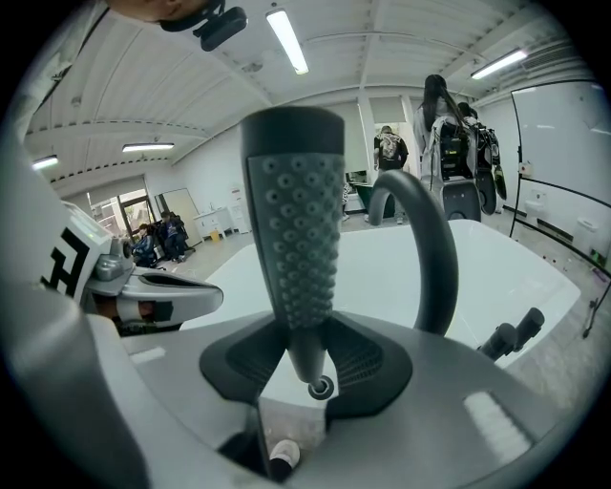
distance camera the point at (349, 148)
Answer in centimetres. 270.8 cm
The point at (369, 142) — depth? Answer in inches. 97.6 in
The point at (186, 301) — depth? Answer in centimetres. 9.8 cm
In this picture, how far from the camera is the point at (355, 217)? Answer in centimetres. 288.4 cm
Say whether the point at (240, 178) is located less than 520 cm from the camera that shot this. yes
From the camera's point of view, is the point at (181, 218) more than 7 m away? no
